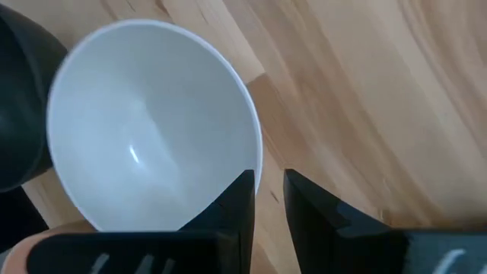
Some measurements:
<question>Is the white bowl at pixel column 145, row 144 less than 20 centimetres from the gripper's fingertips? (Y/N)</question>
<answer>Y</answer>
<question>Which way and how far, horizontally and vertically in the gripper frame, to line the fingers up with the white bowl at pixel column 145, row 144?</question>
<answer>left 10.0 centimetres, then down 2.6 centimetres</answer>
